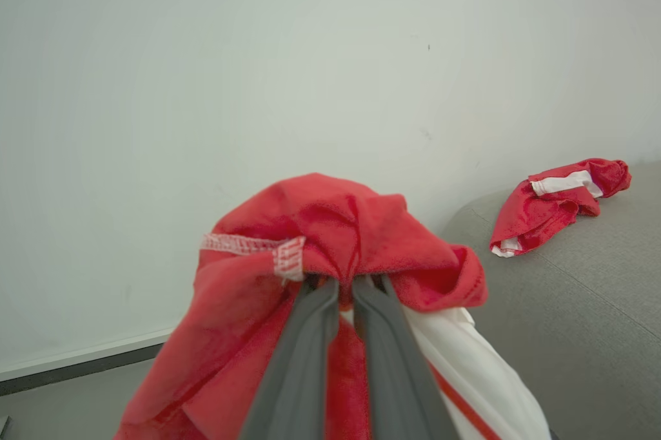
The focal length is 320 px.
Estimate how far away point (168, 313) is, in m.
0.662
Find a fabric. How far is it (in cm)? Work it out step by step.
Location: (553, 197)
Endpoints: (493, 233), (625, 163)
Span in the image = √((625 − 493)² + (233 − 163)²) = 149 px
Real span ≈ 24.5 cm
Distance from the camera = focal length × real span ÷ span in the image = 320 × 24.5 ÷ 149 = 52.6 cm
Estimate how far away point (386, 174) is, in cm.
69.1
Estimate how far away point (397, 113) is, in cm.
63.0
